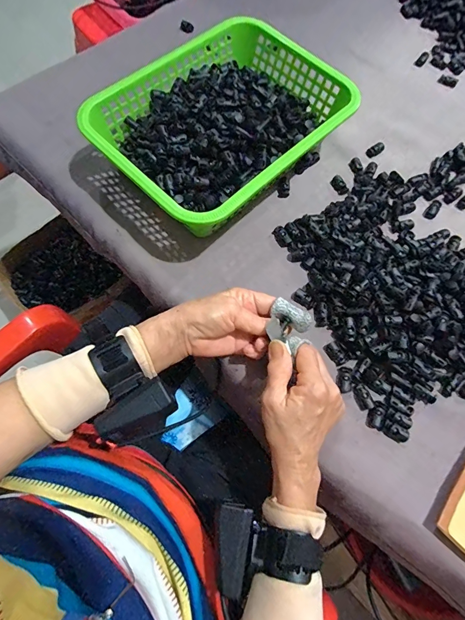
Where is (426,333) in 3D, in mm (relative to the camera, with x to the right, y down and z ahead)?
(212, 26, 379)

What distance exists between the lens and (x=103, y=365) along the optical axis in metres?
0.32

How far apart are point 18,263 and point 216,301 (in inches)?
26.10

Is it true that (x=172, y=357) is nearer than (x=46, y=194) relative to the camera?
Yes

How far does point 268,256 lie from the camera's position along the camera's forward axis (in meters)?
0.43

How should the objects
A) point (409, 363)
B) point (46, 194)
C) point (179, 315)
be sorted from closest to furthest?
1. point (179, 315)
2. point (409, 363)
3. point (46, 194)

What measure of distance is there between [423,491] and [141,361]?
308 millimetres

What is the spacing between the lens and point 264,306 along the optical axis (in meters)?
0.36

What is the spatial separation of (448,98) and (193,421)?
0.64 meters

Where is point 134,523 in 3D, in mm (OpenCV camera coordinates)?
(-82, 178, 291)

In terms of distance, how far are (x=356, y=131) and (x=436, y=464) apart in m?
0.45

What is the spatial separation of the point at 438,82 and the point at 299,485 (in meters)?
0.65

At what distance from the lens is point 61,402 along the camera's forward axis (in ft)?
0.99

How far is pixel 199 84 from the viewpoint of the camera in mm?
440

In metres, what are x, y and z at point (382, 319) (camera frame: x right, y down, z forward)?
(0.164, 0.010, 0.381)

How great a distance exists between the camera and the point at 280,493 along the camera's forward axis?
1.010ft

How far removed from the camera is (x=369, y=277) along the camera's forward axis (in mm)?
396

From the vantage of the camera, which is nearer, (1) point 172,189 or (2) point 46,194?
(1) point 172,189

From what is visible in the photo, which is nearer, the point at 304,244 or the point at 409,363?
the point at 409,363

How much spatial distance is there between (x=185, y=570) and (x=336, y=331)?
0.27m

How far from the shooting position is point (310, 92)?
47.1cm

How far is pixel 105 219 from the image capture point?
429 millimetres

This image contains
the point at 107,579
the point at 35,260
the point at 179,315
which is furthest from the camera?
the point at 35,260
